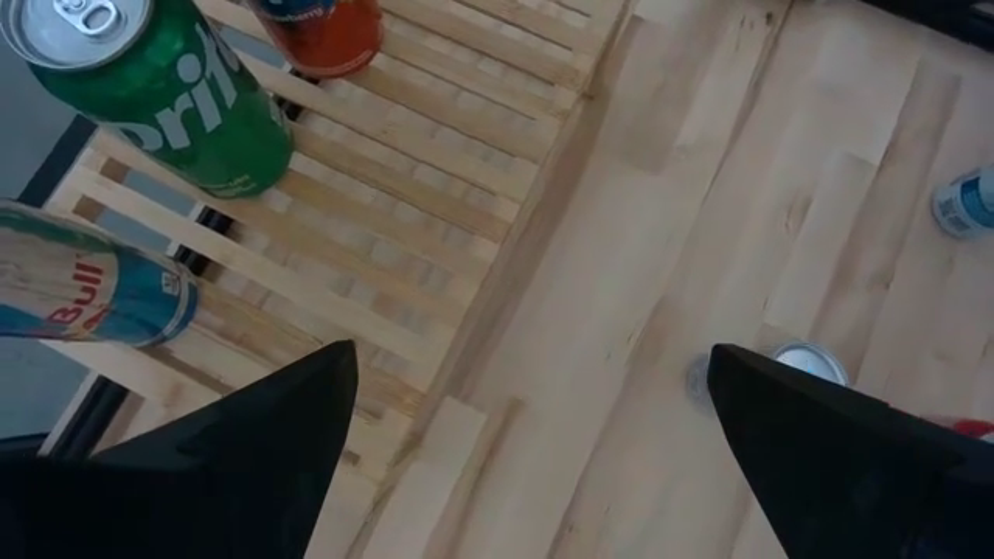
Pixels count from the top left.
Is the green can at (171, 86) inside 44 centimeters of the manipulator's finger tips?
yes

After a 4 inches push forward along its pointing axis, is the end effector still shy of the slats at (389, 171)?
yes

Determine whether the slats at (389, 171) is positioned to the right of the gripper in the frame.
no

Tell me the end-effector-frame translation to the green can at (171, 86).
left: 13.9 centimeters, up: 6.2 centimeters and forward: 11.3 centimeters

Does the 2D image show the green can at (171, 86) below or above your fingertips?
above

